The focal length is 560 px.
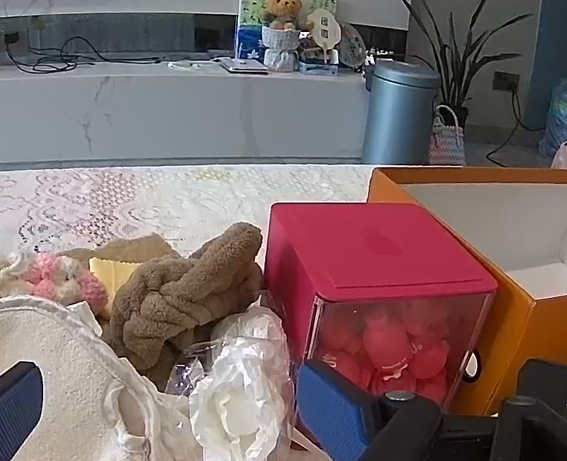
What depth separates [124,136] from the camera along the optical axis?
1.841 m

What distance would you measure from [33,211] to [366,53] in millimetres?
1827

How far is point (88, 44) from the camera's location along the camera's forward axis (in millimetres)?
1902

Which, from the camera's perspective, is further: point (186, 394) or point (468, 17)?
point (468, 17)

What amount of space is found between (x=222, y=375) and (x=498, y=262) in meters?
0.413

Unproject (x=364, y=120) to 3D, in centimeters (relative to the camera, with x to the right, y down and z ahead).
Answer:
(31.6, -41.3, 207.5)

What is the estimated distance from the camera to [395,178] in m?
0.489

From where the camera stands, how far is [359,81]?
2020 millimetres

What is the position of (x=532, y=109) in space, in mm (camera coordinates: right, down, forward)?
(1285, -597, 2583)

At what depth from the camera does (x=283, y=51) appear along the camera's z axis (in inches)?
78.26

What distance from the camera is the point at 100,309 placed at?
35.0 centimetres

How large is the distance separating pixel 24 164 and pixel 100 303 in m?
1.645

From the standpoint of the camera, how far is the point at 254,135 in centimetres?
197.7

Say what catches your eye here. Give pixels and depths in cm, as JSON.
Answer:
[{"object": "white cloth", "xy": [63, 382], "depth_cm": 27.4}, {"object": "brown plush", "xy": [190, 289], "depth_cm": 30.1}]

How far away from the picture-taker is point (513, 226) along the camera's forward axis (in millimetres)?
565

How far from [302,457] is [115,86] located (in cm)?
165.7

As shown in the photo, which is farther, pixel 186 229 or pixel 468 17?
pixel 468 17

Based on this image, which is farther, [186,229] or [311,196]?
[311,196]
